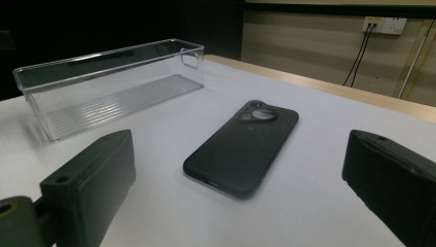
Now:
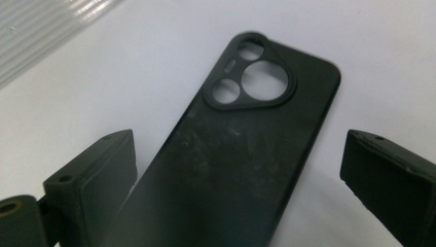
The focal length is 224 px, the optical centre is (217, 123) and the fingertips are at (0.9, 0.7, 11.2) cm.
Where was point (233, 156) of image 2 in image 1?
[250, 134]
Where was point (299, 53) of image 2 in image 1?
[278, 107]
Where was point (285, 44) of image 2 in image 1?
[271, 104]
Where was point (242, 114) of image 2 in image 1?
[253, 123]
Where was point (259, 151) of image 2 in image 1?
[262, 133]
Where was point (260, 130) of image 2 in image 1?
[262, 127]
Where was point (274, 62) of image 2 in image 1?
[267, 109]
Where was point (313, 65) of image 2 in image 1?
[285, 109]
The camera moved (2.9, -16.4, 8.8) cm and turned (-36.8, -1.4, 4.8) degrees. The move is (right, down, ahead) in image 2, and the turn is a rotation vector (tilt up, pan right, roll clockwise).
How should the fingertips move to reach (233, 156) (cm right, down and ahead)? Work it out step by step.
Match in image 1: (250, 134)
Lens distortion: small
Corrected for the turn = (250, 134) rotated by (36.8, 1.4, -4.8) degrees = (257, -32)
Disparity in y = -32 - 156 = -188 px
Pixels from centre = -32 - 123 = -155 px
Depth = (focal length · move down - pixels from centre · move ahead) / disparity = (224 · (-16.4) - (-155) · 8.8) / (-188) = (-3673.6 - (-1364)) / (-188) = -2309.6 / (-188) = 12.3 cm
Right of the camera = (x - centre x) · depth / focal length = (233 - 217) · 12.3 / 224 = 0.9 cm
Down from the camera = (y - centre y) · depth / focal length = (156 - 123) · 12.3 / 224 = 1.8 cm
Offset = (right, down, depth) - fingertips = (0.9, 1.8, 12.3) - (0.9, 0.7, 11.2) = (0.0, 1.1, 1.1) cm
Would closing now pinch that exact spot? maybe
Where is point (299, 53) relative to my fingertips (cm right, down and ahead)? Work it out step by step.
Match in image 1: (278, 107)
Lens distortion: small
Corrected for the turn = (278, 107) rotated by (36.8, 1.4, -4.8) degrees = (296, -80)
Disparity in y = -80 - 53 = -133 px
Pixels from centre = -80 - 123 = -203 px
Depth = (focal length · move down - pixels from centre · move ahead) / disparity = (224 · (-16.4) - (-203) · 8.8) / (-133) = (-3673.6 - (-1786.4)) / (-133) = -1887.2 / (-133) = 14.2 cm
Right of the camera = (x - centre x) · depth / focal length = (299 - 217) · 14.2 / 224 = 5.2 cm
Down from the camera = (y - centre y) · depth / focal length = (53 - 123) · 14.2 / 224 = -4.4 cm
Offset = (right, down, depth) - fingertips = (5.2, -4.4, 14.2) - (0.9, 0.7, 11.2) = (4.3, -5.1, 3.0) cm
Would closing now pinch that exact spot? no
